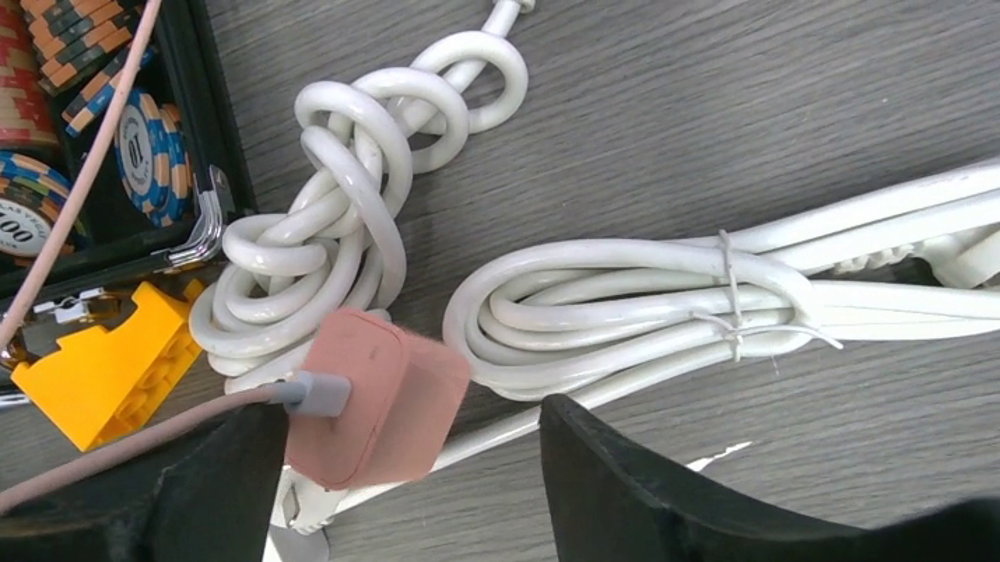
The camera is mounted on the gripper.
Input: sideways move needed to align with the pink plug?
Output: 0.3 inches left
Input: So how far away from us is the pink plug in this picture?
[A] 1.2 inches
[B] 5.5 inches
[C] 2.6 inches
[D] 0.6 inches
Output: [B]
